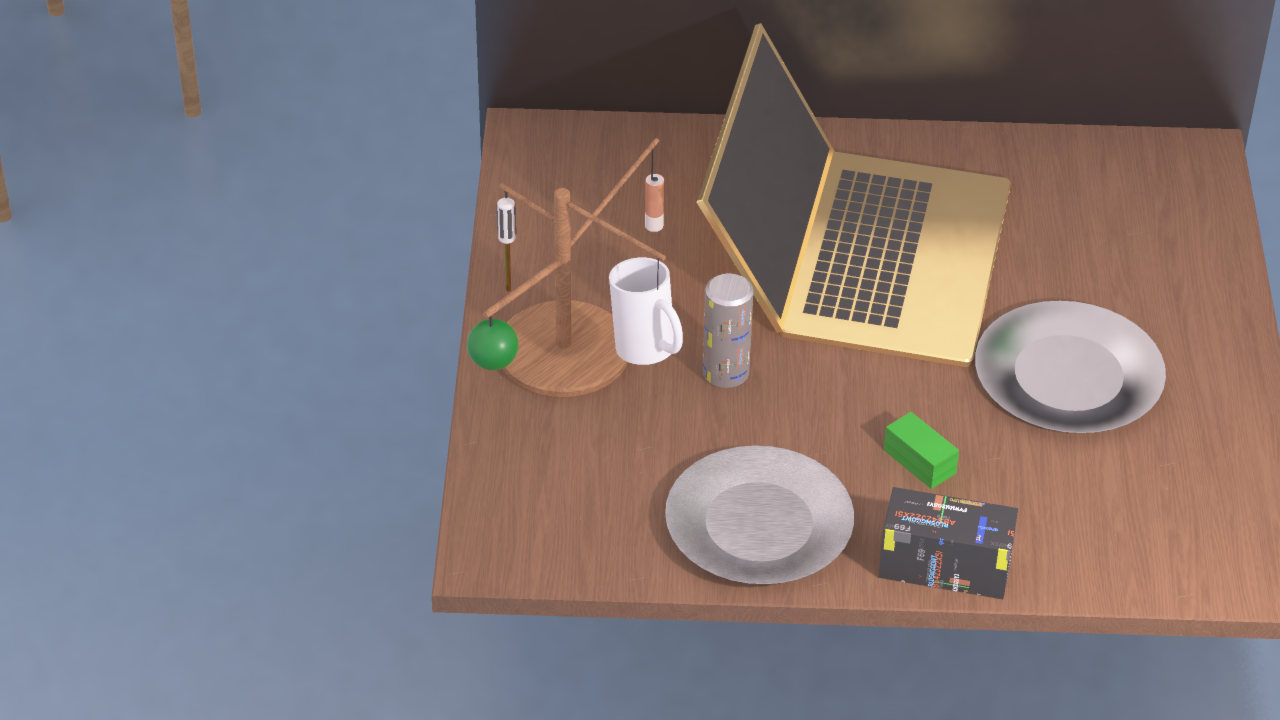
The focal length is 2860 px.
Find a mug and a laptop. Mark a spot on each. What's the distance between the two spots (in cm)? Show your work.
Mug: at (643, 312), depth ≈ 309.6 cm
Laptop: at (848, 228), depth ≈ 341.6 cm
Offset across the image ≈ 26.7 cm
Depth offset = 341.6 - 309.6 = 32.0 cm
Distance = √(offset across the image² + depth offset²) = √(26.7² + 32.0²) = 41.7 cm
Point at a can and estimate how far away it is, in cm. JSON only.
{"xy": [727, 330], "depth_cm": 316.9}
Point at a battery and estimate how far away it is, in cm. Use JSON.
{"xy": [654, 203], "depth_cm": 325.7}
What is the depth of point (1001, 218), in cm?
343.3
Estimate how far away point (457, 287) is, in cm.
443.2
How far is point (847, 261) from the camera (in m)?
3.375
